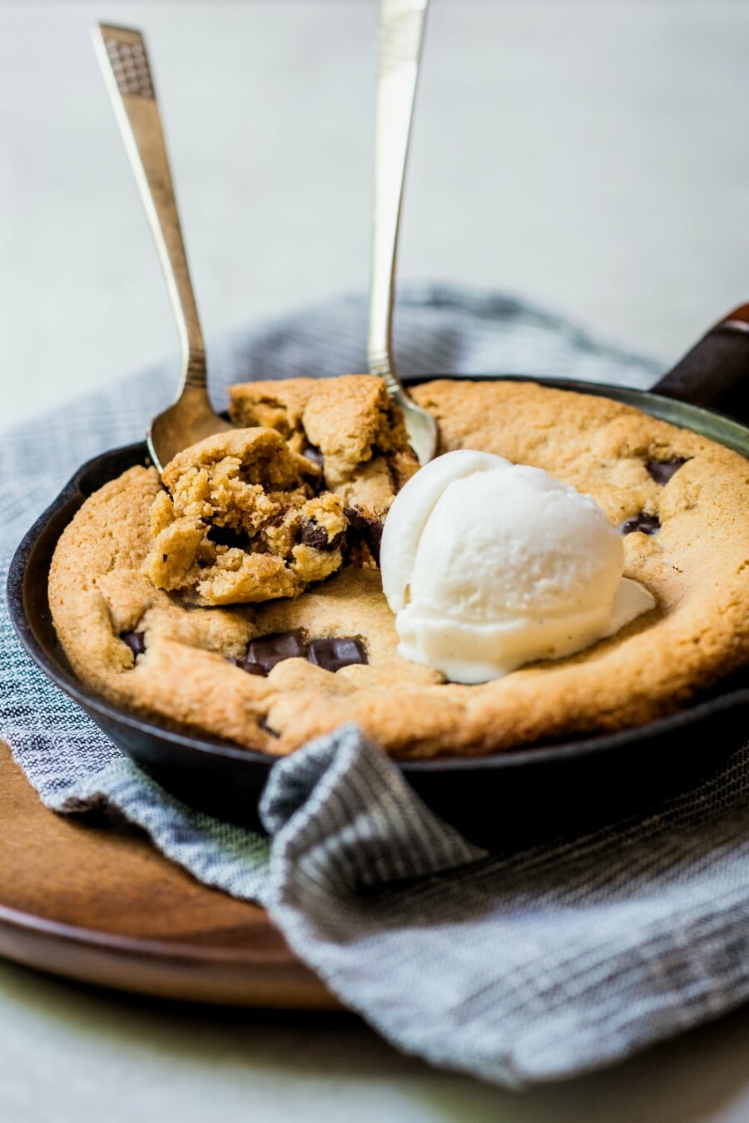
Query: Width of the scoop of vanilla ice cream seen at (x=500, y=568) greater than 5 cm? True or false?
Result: true
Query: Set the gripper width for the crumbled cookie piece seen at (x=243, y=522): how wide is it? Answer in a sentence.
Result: To fit around the crumbled cookie piece seen at (x=243, y=522), the fingers should spread 4.8 cm.
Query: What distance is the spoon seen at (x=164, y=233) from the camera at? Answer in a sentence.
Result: The spoon seen at (x=164, y=233) lies at roughly 52.4 cm from the camera.
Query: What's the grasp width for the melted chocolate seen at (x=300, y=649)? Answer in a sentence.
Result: The breadth of the melted chocolate seen at (x=300, y=649) is about 3.2 cm.
